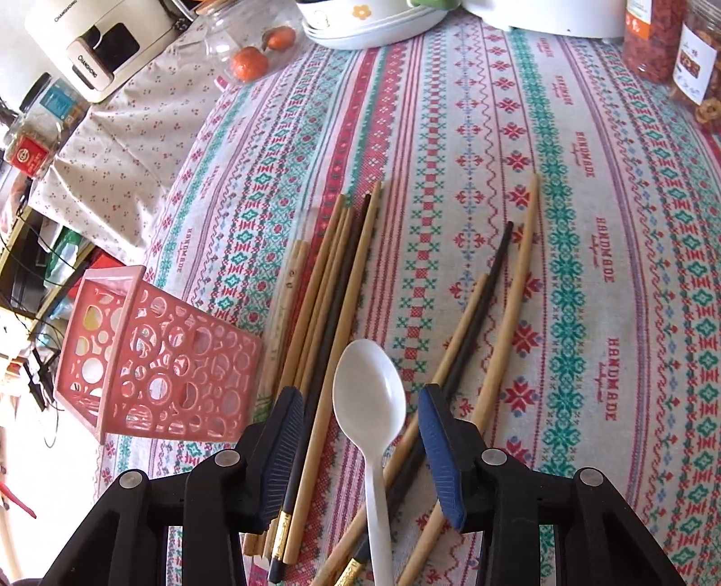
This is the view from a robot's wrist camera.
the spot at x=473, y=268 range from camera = 174 millimetres
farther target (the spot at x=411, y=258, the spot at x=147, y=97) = The spot at x=147, y=97
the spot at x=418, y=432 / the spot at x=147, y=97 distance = 654 millimetres
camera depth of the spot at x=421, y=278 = 183 millimetres
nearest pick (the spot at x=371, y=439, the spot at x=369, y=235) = The spot at x=371, y=439
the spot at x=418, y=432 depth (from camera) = 152 millimetres
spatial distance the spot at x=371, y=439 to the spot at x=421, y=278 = 89 millimetres
